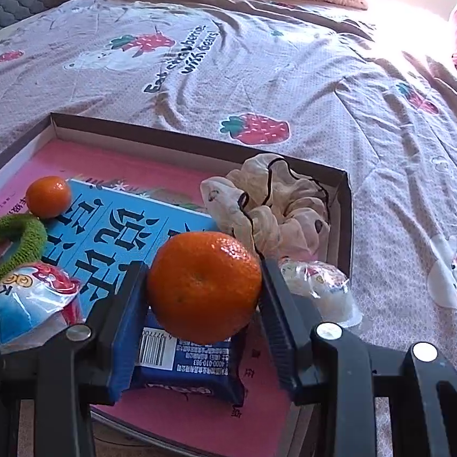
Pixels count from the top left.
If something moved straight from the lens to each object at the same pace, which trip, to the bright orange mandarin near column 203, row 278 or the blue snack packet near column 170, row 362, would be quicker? The bright orange mandarin.
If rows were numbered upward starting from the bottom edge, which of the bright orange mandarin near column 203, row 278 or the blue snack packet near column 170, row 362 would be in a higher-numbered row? The bright orange mandarin.
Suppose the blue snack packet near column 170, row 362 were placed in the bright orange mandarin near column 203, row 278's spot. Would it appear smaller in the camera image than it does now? No.
